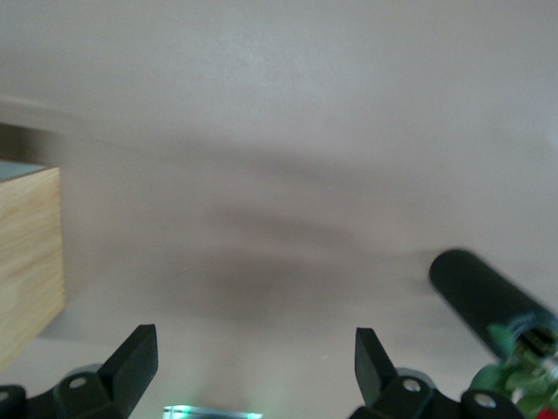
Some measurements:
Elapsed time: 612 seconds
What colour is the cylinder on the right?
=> Black
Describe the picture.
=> Two black gripper fingers are open above a pale, glossy surface, with a light wooden object on the left, a black cylinder with something green and red by its end on the right, and a clear, greenish-edged object at the bottom.
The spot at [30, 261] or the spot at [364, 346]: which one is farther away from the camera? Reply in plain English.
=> It's the spot at [30, 261].
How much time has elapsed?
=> 612 seconds
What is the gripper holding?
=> The gripper doesn't appear to be holding anything.
